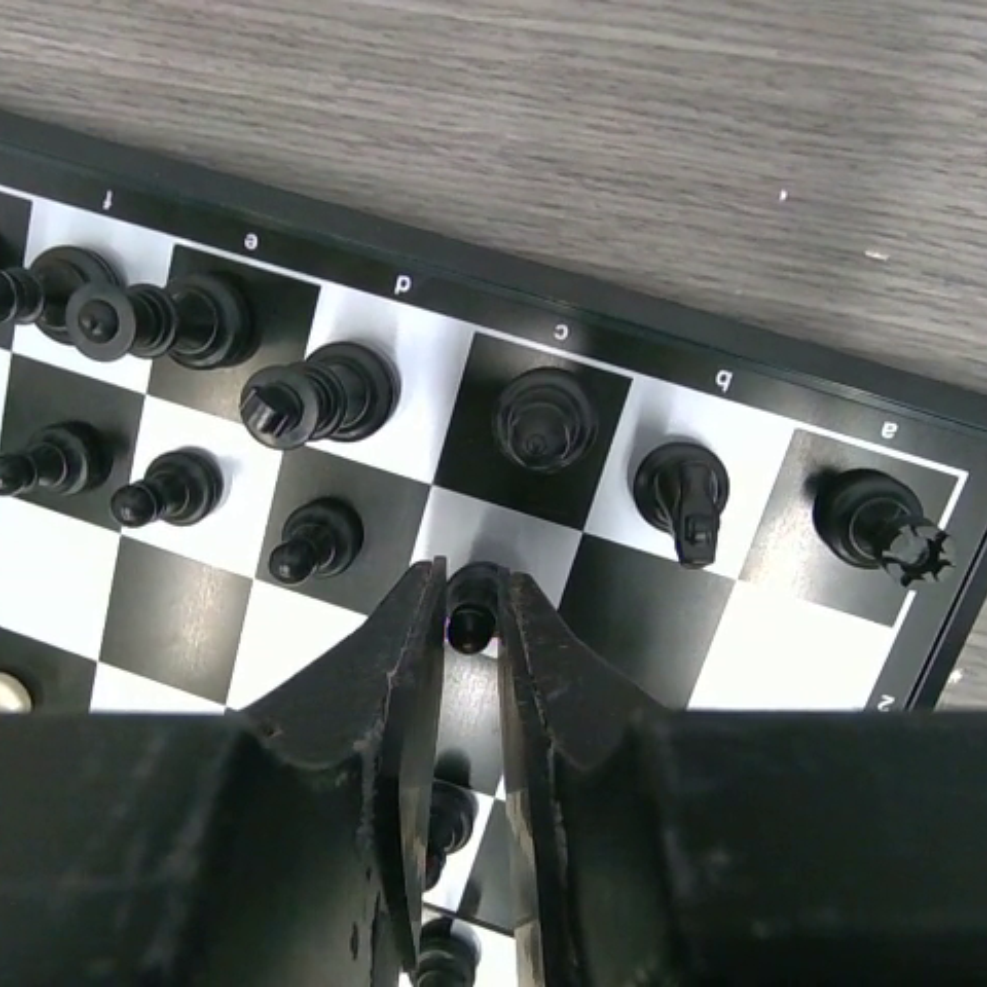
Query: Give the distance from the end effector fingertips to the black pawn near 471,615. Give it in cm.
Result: roughly 0.5 centimeters
